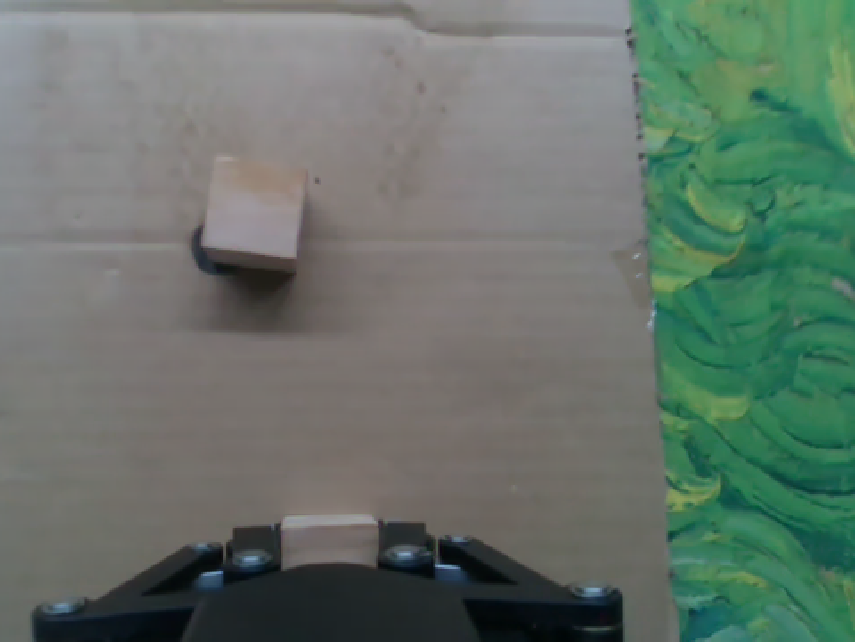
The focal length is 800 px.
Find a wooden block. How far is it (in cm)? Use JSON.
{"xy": [252, 230], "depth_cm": 25.6}
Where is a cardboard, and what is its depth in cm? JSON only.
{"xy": [105, 403], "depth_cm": 27.8}
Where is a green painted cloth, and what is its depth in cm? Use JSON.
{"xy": [773, 175], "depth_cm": 30.6}
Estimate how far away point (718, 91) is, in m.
0.309
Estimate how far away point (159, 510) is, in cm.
27.3
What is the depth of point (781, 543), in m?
0.288
